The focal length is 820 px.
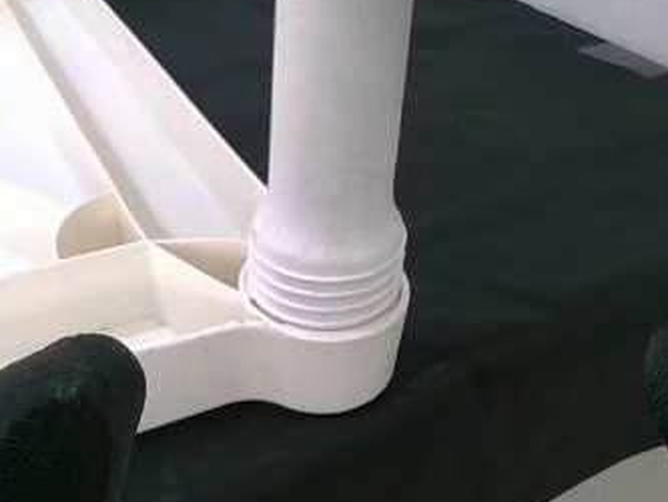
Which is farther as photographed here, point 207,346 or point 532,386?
point 532,386

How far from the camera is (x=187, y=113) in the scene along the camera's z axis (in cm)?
38.4

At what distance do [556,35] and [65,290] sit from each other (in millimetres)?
476

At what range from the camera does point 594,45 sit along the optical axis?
2.027 feet

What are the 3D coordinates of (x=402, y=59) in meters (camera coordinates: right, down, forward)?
(0.019, -0.054, 0.232)

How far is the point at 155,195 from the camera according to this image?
360 millimetres

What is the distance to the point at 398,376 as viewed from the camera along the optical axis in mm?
301

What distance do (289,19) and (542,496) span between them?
0.26 m

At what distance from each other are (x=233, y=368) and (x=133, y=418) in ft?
0.56

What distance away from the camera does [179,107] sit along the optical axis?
1.283 feet

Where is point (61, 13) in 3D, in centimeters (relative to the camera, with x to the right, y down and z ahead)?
(-17.6, -15.3, 53.1)

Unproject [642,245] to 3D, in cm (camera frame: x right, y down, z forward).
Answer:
(14.8, -0.3, 39.2)

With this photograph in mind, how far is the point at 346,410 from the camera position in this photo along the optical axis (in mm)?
285

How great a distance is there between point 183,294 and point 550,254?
0.18 metres

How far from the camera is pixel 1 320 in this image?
0.837ft

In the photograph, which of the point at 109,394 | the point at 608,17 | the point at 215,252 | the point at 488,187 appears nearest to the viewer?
the point at 109,394

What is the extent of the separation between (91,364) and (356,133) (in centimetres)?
15.5

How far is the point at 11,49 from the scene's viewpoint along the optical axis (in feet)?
1.55

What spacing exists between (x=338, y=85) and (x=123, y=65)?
26.5 cm

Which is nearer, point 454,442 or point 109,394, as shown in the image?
point 109,394

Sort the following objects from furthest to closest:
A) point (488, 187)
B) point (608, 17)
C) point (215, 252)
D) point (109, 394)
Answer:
point (608, 17) → point (488, 187) → point (215, 252) → point (109, 394)

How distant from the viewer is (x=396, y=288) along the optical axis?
28.1 cm

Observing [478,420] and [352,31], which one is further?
[478,420]
